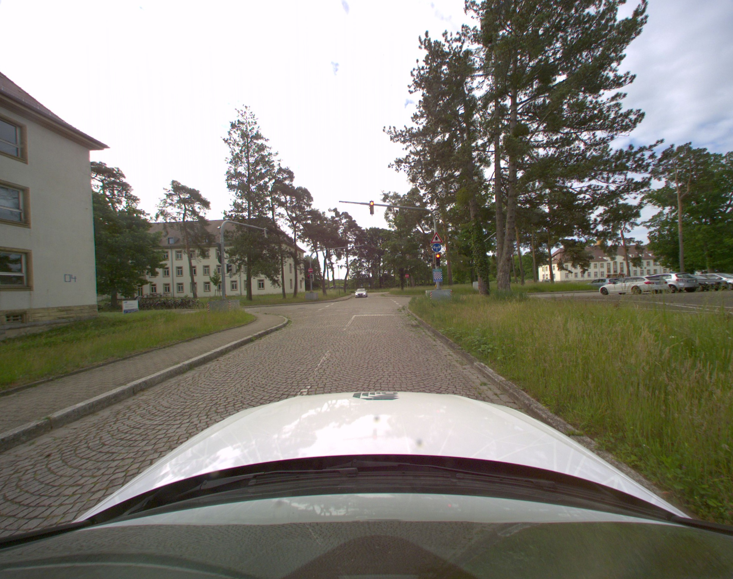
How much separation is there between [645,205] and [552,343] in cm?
1461

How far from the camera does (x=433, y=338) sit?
325 inches

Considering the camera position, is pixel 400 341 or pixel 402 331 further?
pixel 402 331

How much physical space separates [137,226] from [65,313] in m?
19.4

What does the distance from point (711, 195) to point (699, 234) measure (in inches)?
305

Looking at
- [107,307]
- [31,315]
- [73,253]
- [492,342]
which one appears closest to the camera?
[492,342]

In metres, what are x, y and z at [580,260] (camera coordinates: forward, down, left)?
(36.65, -3.62, -27.87)

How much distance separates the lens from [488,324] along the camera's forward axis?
20.4 feet

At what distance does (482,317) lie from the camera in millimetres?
7345

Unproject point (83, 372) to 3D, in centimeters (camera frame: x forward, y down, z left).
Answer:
(537, 164, 564)

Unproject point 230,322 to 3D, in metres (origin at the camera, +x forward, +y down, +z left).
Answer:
(12.08, 1.52, 6.24)

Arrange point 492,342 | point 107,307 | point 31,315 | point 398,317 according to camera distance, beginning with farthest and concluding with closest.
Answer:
1. point 107,307
2. point 31,315
3. point 398,317
4. point 492,342

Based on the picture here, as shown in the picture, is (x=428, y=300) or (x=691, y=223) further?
(x=691, y=223)

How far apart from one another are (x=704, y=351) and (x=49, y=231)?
2690 cm

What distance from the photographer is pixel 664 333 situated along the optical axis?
3919 millimetres

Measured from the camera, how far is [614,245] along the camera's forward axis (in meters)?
75.6

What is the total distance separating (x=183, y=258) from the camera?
193 ft

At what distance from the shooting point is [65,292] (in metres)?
16.9

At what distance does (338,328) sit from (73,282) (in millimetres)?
19204

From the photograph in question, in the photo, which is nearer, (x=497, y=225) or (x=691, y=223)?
(x=497, y=225)

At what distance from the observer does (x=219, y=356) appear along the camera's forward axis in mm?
7153

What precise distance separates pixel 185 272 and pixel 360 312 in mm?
58147

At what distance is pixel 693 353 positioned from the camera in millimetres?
3327
